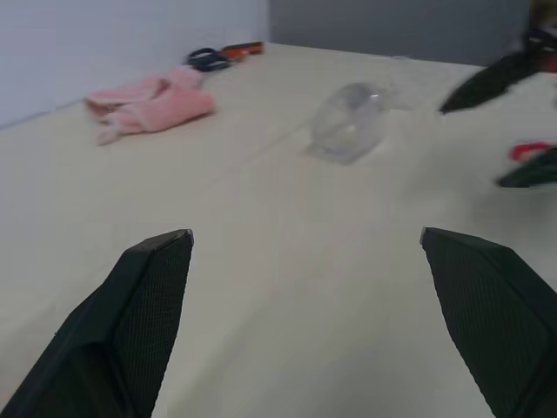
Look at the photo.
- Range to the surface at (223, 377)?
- 18.6 centimetres
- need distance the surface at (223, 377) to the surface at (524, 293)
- 16.5 centimetres
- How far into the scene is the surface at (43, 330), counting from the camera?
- 21.7 centimetres
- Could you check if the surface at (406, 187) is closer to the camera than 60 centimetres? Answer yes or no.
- yes
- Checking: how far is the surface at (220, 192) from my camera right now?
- 33.0 centimetres
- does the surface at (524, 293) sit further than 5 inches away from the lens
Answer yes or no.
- no
